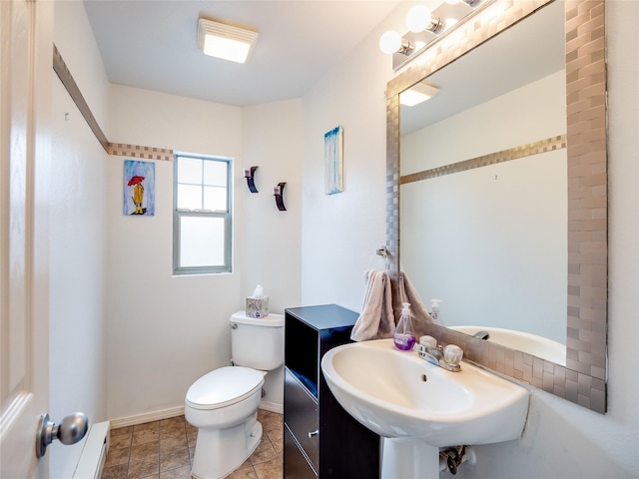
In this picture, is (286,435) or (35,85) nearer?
(35,85)

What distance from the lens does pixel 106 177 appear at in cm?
209

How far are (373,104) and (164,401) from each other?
100.0 inches

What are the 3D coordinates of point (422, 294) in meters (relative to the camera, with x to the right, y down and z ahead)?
(0.43, 0.23, 1.29)

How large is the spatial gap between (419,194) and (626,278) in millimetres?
731

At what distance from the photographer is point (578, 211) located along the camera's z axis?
773 mm

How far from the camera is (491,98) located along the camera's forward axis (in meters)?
1.02

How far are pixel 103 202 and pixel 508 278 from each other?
2.30 meters

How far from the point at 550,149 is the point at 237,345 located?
7.20 ft

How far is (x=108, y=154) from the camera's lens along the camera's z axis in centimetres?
213

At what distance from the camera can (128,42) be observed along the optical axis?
172cm

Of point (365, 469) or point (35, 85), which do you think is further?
point (365, 469)

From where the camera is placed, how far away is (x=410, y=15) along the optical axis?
1146mm

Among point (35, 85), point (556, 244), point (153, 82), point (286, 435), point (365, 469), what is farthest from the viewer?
point (153, 82)

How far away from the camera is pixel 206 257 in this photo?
100 inches

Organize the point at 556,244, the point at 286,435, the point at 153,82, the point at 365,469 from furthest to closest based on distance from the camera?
the point at 153,82, the point at 286,435, the point at 365,469, the point at 556,244

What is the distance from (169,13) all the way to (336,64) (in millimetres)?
936

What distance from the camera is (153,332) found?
2.29 m

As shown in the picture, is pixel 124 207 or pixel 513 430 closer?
pixel 513 430

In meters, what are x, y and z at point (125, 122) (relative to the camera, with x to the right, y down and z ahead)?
(-1.39, -0.84, 2.21)

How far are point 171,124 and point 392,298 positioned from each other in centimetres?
210

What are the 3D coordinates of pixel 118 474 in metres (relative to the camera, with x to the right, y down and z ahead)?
(-1.15, 1.35, 1.76)

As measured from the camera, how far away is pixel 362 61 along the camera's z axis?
167cm
